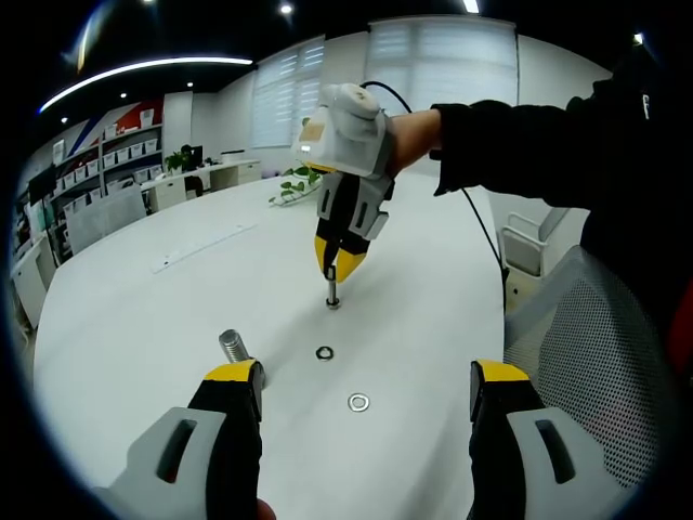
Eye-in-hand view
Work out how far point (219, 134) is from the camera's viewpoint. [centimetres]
That's 394.1 centimetres.
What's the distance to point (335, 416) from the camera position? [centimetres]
Around 16.8 centimetres.
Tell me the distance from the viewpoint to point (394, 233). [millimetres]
I'd say 541 millimetres.
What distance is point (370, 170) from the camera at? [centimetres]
17.7 centimetres from the camera.
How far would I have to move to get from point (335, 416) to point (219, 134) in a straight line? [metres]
Roughly 5.900 metres.
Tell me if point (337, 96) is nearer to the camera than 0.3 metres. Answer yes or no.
yes
